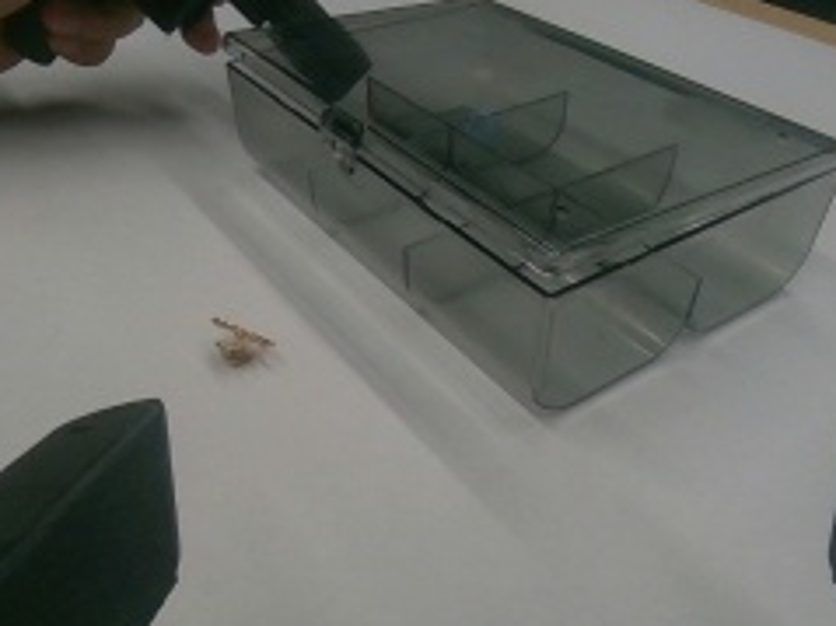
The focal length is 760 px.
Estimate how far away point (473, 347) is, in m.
0.218
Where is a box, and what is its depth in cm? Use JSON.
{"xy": [564, 201], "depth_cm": 24.9}
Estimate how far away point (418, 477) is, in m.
0.195
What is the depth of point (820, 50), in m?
0.429
